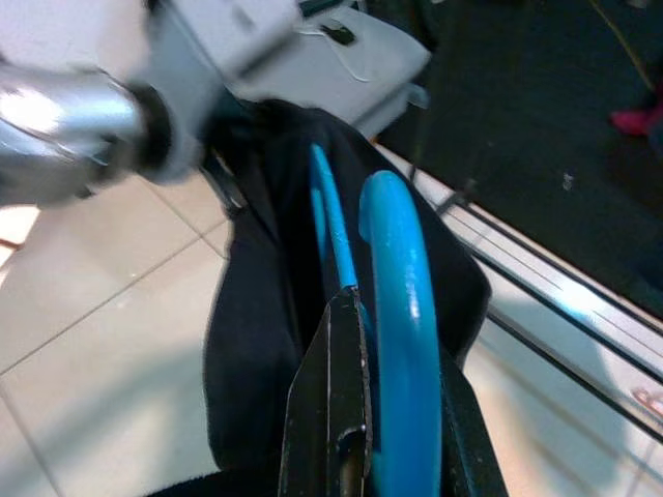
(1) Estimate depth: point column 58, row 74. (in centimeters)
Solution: Around 20.1 centimeters
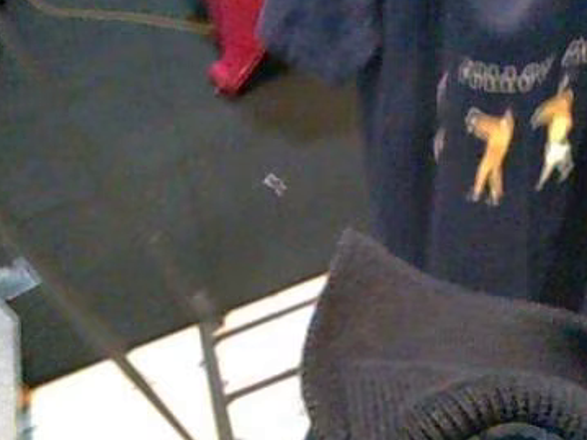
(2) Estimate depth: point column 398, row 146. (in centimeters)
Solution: Around 55.9 centimeters
